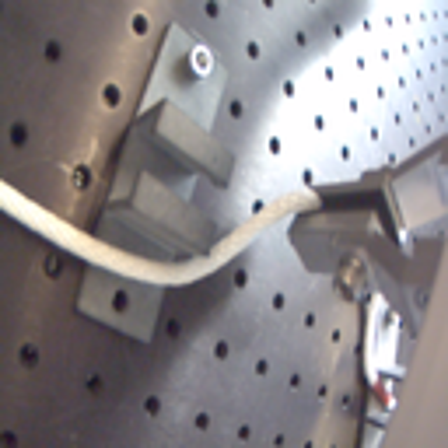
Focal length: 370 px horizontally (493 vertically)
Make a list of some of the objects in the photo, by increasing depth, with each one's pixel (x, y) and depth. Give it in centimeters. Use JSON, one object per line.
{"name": "gray metal bracket", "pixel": [148, 211], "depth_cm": 10.1}
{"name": "silver screw", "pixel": [82, 176], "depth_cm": 12.4}
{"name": "silver screw", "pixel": [201, 61], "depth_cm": 13.5}

